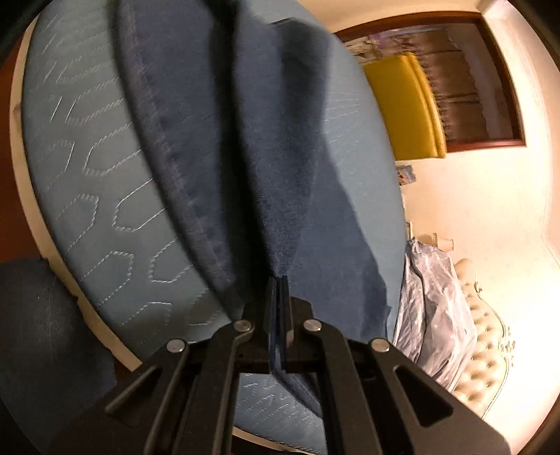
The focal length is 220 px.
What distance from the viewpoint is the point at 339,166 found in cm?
35.1

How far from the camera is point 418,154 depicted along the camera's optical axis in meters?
1.40

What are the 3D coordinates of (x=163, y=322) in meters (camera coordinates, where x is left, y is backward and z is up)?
(0.070, -0.110, -0.054)

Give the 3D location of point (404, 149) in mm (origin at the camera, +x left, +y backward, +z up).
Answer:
(-1006, -1450, 666)

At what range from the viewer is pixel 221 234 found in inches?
5.63

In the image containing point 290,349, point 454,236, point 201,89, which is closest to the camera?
point 290,349

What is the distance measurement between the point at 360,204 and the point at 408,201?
2327 mm

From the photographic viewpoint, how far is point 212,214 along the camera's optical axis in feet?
0.45

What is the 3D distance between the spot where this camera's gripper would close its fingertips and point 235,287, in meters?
0.04

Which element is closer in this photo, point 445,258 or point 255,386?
point 255,386

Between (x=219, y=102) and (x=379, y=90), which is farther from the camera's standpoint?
(x=379, y=90)

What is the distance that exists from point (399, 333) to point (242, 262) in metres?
1.11

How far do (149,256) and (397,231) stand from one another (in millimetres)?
1114

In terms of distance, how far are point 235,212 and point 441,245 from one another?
286.3 cm

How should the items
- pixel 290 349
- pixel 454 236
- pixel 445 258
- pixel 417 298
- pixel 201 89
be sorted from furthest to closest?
pixel 454 236, pixel 445 258, pixel 417 298, pixel 201 89, pixel 290 349

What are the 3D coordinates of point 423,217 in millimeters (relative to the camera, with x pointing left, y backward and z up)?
(-1769, -2256, 192)

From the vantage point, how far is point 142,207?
105 millimetres

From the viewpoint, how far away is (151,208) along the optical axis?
0.11 metres

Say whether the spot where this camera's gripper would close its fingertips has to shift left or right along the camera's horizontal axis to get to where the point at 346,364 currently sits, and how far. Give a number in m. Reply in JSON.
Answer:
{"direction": "right", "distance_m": 0.022}

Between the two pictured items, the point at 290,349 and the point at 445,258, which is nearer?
the point at 290,349

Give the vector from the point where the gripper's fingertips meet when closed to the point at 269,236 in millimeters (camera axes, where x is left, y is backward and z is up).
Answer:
(7, -24, 32)

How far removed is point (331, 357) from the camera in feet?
0.20

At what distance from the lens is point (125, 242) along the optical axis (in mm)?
96

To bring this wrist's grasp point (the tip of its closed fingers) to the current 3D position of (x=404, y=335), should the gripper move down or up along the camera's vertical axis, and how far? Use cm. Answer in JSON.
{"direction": "down", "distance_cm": 49.2}

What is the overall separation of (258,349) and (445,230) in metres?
2.92

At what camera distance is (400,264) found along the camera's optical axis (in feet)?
3.59

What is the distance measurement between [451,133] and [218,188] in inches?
172.22
